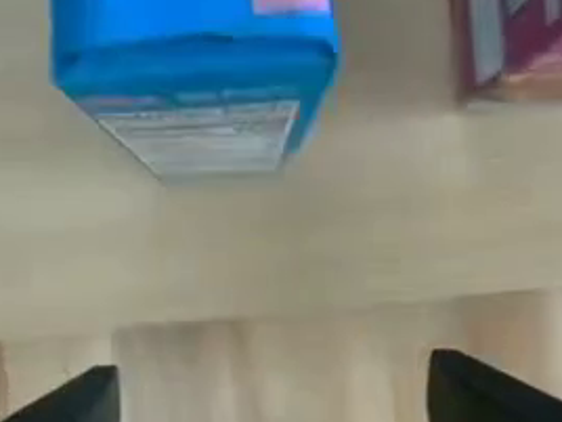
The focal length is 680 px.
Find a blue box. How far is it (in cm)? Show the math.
Location: (189, 11)
Endpoints: (51, 31), (336, 31)
Size in pixels = 336 - 51 = 285 px
Physical size: about 4.2 cm
Depth = focal length * physical size / size in pixels = 680 * 4.2 / 285 = 10.0 cm
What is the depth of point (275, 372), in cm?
26.6
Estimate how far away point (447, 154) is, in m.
0.217
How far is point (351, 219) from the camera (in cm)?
21.9
